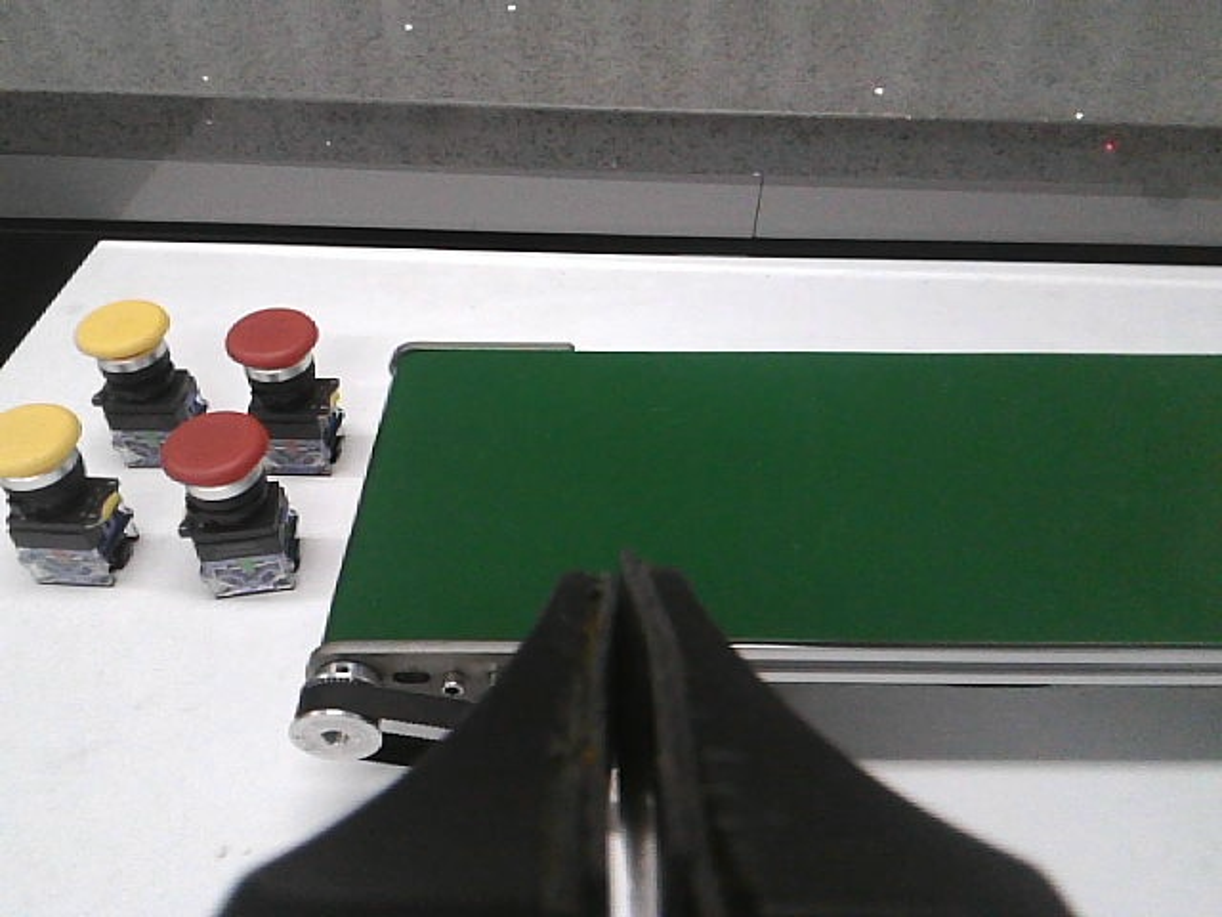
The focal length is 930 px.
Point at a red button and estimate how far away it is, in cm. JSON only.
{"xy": [273, 339], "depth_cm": 40.2}
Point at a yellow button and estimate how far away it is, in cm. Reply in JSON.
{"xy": [125, 329], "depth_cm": 40.5}
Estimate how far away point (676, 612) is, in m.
0.105
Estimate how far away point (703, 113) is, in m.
0.527
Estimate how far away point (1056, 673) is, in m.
0.305
